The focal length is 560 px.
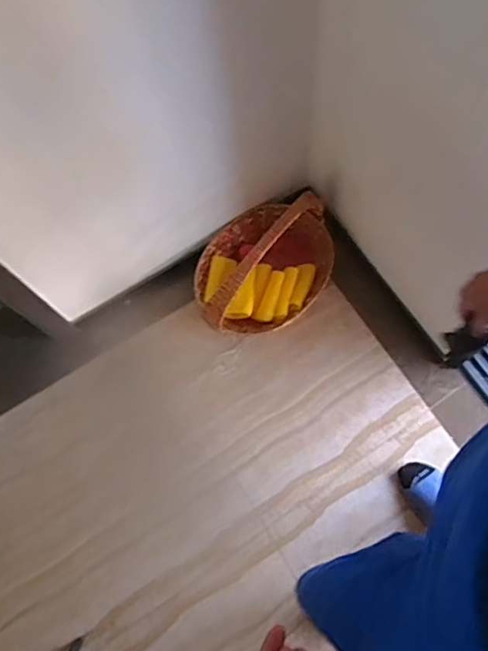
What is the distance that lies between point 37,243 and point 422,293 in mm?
886

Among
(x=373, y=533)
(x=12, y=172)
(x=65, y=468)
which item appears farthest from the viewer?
(x=65, y=468)

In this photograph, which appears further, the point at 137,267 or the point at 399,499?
the point at 137,267

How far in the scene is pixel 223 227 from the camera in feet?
4.925

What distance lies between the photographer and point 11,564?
1.402 metres

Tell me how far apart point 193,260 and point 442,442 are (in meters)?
0.801

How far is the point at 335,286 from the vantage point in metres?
1.486

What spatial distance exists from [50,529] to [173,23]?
45.57 inches

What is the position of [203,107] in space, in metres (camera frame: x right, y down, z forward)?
(-0.088, -0.484, 1.217)

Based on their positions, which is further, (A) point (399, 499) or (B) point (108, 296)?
(B) point (108, 296)

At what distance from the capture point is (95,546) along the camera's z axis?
1.397 m

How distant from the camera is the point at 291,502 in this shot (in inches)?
53.90

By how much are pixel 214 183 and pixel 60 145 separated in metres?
0.509

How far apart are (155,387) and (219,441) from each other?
0.214m

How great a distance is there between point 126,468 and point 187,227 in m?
0.635

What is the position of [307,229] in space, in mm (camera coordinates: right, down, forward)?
(175, -262, 1477)

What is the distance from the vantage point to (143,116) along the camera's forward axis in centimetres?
111.8

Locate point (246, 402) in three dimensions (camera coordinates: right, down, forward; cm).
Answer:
(1.1, 19.4, 145.7)

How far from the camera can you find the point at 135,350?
1.494m

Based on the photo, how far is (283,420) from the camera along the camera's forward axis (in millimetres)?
1436

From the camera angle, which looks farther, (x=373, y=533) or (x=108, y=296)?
(x=108, y=296)

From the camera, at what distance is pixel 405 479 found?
1.351m

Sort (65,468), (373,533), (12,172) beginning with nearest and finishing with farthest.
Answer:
1. (12,172)
2. (373,533)
3. (65,468)
